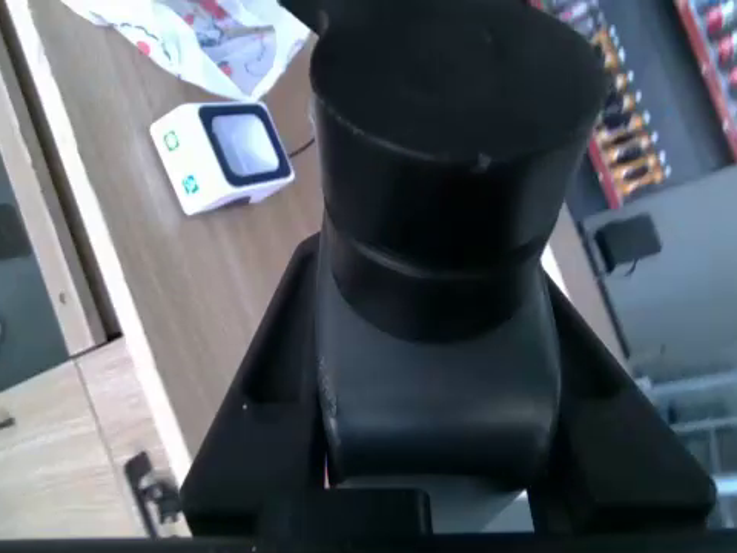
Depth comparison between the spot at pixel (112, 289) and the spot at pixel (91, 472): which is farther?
Comparing the spot at pixel (91, 472) and the spot at pixel (112, 289), the more distant object is the spot at pixel (91, 472).
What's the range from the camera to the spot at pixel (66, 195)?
The camera sees the spot at pixel (66, 195) at a depth of 19.8 inches.
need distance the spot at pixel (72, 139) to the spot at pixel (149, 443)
The estimated distance from the spot at pixel (149, 443) to the spot at pixel (72, 139) is 11.0 inches.
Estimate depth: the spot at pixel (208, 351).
The spot at pixel (208, 351) appears at a camera distance of 18.5 inches.
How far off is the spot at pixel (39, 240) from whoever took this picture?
The estimated depth of the spot at pixel (39, 240) from the camera is 19.4 inches.
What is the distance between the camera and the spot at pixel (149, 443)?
Measured from the camera, the spot at pixel (149, 443) is 17.9 inches away.
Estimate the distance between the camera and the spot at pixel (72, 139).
The estimated depth of the spot at pixel (72, 139) from the camera is 16.9 inches.
